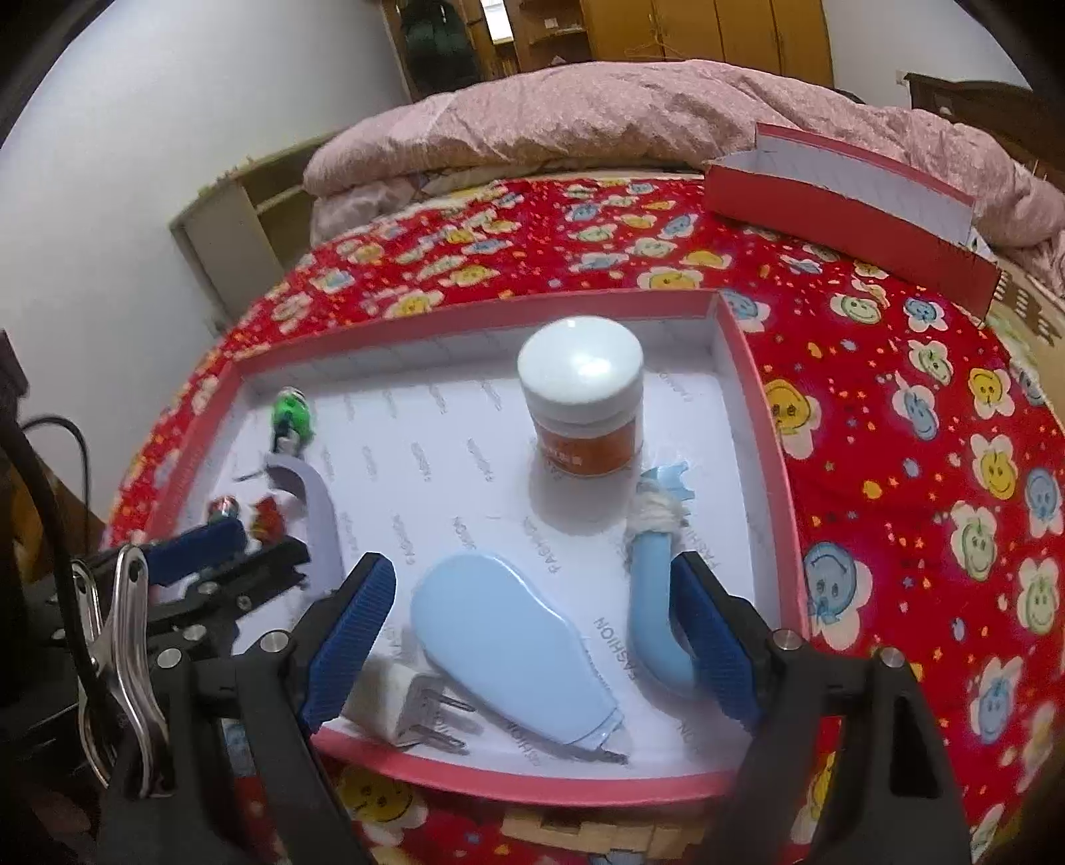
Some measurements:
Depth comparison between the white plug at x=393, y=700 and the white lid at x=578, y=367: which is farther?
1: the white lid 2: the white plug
1: the white lid

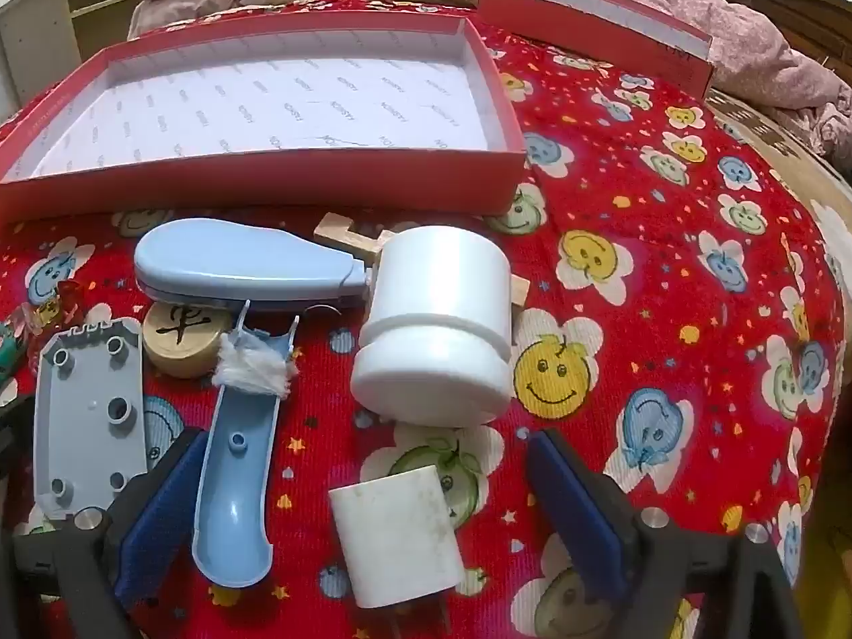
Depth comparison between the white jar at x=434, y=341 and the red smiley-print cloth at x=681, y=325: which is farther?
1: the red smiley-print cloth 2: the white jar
1: the red smiley-print cloth

